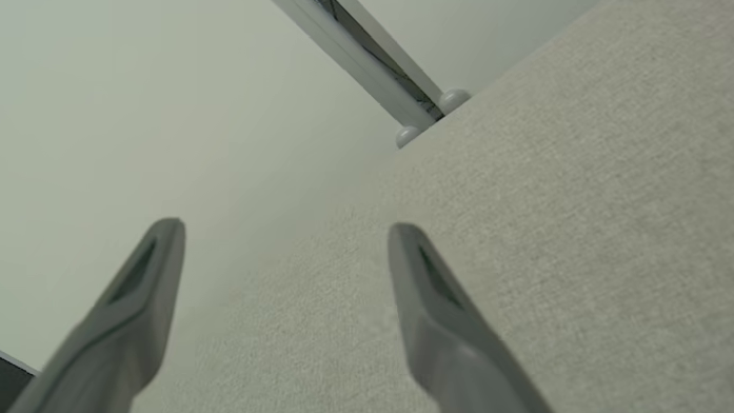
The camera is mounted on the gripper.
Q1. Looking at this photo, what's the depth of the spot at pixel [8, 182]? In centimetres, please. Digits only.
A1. 78.2

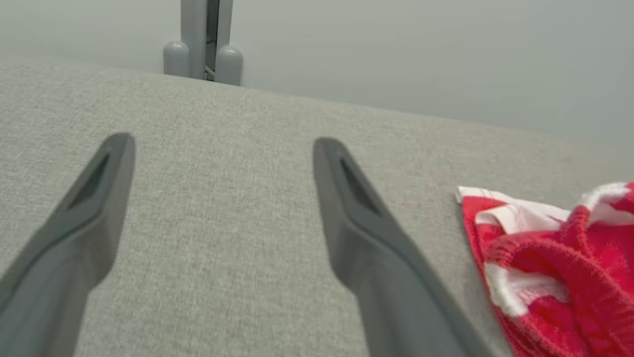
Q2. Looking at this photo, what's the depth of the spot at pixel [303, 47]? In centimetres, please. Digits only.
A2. 62.4

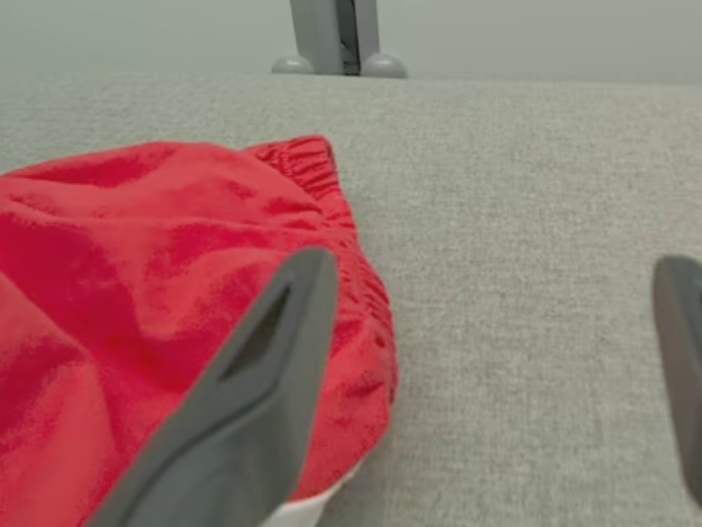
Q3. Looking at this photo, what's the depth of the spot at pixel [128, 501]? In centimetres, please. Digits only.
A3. 7.4

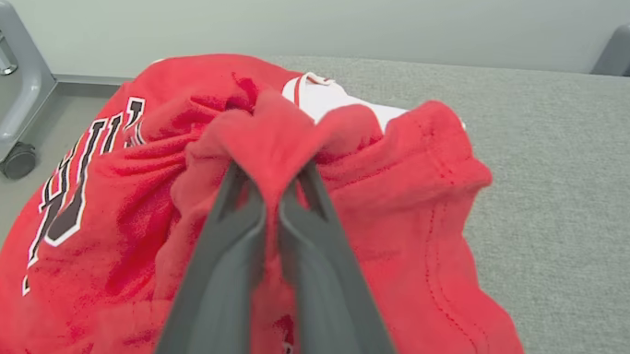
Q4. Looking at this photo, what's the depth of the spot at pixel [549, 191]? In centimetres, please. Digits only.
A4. 31.2

